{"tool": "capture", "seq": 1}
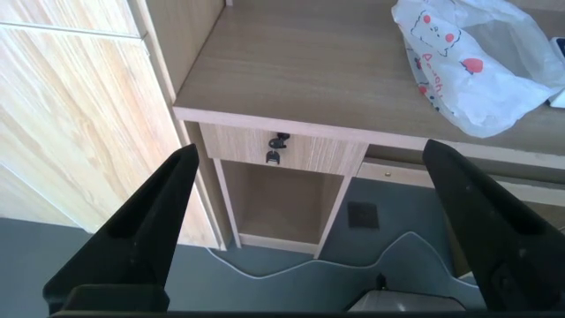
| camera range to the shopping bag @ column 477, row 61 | 38.9 centimetres |
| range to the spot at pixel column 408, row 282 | 100.2 centimetres |
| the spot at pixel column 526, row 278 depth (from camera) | 7.4 centimetres |
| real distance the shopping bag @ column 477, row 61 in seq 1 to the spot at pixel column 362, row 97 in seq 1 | 16.5 centimetres |
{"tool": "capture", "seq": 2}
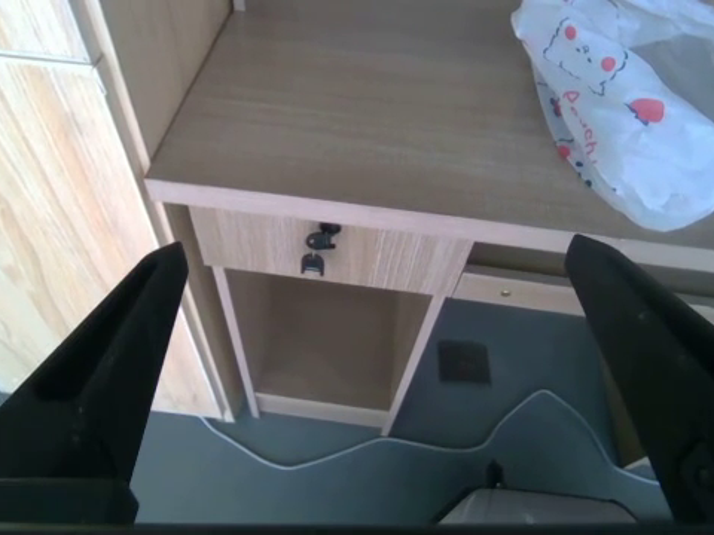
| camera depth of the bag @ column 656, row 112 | 40.9 centimetres |
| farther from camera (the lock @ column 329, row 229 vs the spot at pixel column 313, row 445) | The spot at pixel column 313, row 445 |
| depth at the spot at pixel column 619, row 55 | 41.6 centimetres |
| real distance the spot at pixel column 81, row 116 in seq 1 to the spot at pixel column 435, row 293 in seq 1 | 113.3 centimetres |
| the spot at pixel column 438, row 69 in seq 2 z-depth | 60.0 centimetres |
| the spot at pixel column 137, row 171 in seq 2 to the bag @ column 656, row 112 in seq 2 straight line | 46.1 centimetres |
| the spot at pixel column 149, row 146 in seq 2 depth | 46.3 centimetres |
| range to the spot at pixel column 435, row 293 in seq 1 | 98.3 centimetres |
